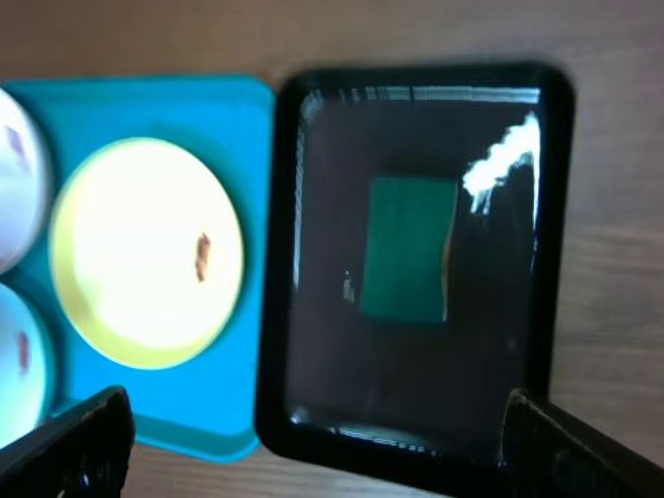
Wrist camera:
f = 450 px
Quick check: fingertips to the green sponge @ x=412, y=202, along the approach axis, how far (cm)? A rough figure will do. ~20 cm
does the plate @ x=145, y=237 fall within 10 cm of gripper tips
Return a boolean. false
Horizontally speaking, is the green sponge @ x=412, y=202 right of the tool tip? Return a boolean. true
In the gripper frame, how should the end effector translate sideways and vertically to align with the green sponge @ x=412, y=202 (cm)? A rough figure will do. 6 cm to the right; 2 cm down
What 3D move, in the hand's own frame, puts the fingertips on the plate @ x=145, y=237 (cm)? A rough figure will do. 15 cm to the left; 8 cm down; 27 cm forward
